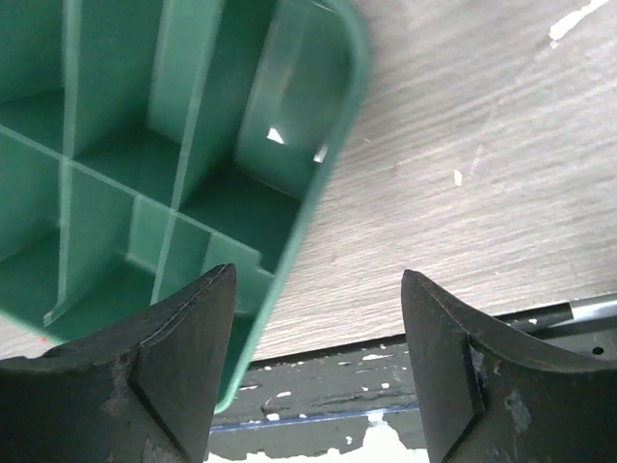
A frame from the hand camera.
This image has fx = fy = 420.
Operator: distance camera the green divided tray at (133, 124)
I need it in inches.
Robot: 9.7 inches
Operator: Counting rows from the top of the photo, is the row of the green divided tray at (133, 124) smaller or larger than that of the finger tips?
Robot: smaller
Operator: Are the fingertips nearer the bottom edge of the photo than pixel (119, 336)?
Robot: no
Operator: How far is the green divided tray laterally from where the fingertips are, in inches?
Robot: left: 4.4 inches
